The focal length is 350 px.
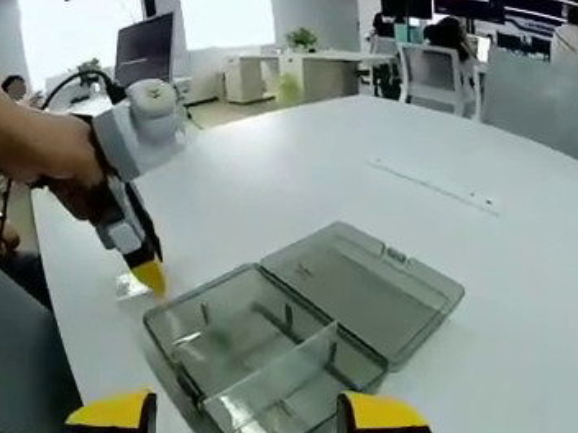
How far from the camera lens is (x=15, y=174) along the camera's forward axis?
22.2 centimetres

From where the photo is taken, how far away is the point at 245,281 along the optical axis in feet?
1.035

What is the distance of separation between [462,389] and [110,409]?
0.267 m

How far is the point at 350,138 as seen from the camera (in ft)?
2.626

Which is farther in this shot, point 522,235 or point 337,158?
point 337,158

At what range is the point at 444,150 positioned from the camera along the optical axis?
0.734 metres

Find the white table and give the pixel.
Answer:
(536, 335)

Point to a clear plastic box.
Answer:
(248, 364)

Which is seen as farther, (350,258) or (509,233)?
(509,233)

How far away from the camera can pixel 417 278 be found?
1.030 feet

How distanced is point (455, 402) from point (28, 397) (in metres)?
0.356

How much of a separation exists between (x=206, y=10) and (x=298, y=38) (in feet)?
4.877

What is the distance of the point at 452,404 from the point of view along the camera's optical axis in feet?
0.735

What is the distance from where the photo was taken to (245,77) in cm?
456.7

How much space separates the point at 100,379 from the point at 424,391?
0.274 m

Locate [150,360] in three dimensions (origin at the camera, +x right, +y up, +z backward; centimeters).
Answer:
(-12.0, -12.7, -26.9)

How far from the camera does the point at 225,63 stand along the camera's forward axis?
15.285ft

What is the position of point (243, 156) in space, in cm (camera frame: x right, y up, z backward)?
(-9.1, 12.4, -70.5)
